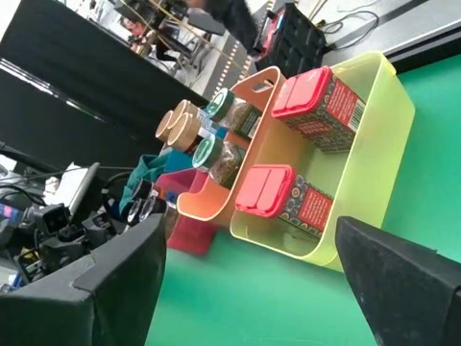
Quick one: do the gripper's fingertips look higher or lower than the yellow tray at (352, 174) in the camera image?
lower
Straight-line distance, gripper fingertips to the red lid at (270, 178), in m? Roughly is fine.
0.17 m
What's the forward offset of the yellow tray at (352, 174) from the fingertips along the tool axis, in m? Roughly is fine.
0.12 m
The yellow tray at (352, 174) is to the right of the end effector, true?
yes
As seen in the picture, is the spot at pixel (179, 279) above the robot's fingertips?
no
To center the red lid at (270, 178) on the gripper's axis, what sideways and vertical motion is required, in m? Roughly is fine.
right 0.03 m / down 0.04 m
